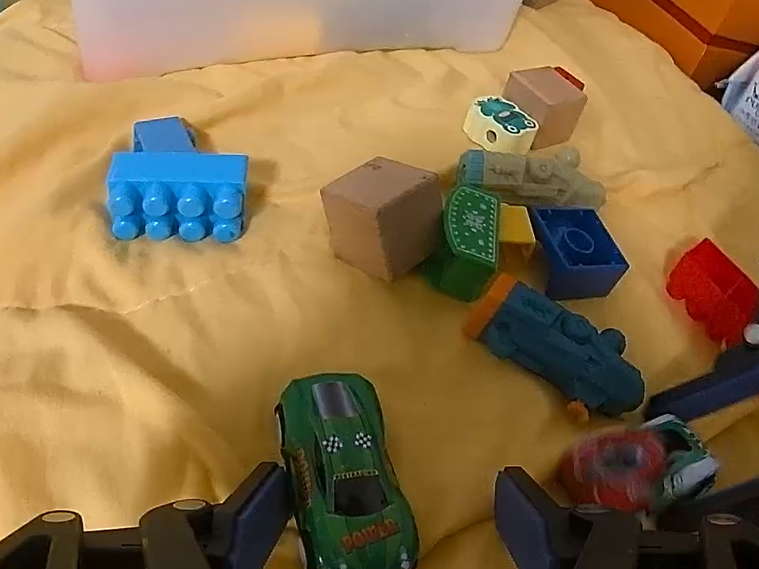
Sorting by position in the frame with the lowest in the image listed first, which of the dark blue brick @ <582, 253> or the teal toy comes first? The teal toy
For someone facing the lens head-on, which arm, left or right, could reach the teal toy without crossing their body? Left
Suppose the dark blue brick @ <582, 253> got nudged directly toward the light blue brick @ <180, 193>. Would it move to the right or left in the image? Left
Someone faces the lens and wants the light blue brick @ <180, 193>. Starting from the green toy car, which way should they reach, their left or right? Right
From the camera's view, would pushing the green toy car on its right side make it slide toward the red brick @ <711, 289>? No
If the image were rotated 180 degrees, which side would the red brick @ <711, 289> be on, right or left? Left
